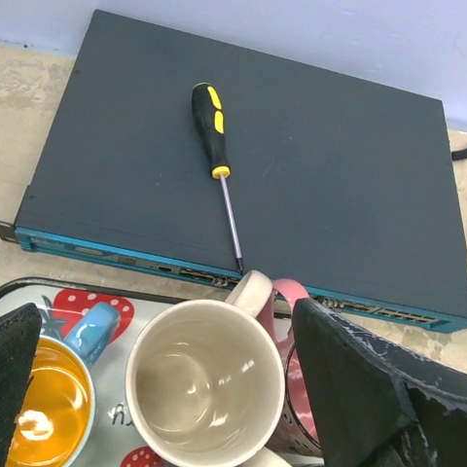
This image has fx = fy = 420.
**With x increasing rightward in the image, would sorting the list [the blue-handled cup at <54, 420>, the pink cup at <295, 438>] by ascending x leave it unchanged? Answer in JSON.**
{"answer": "yes"}

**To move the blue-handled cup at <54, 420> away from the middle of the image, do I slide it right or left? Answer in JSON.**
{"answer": "left"}

